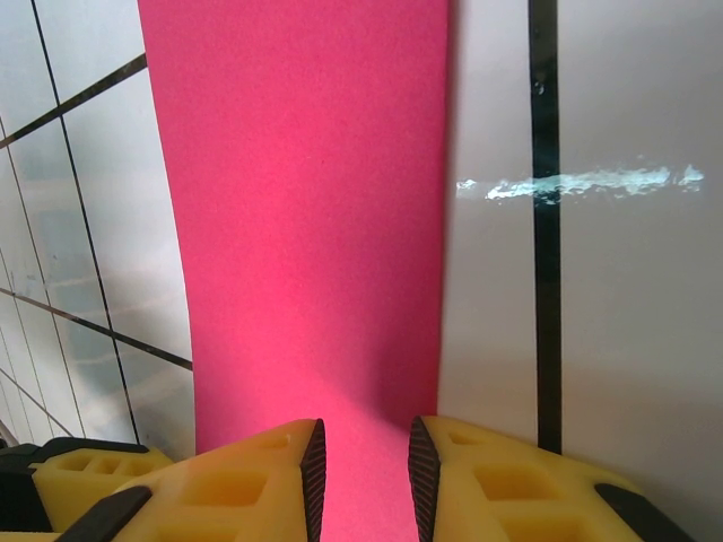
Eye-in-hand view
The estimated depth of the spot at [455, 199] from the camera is 7.6 cm.
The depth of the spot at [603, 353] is 6.6 cm.
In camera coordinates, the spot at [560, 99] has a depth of 6.2 cm.
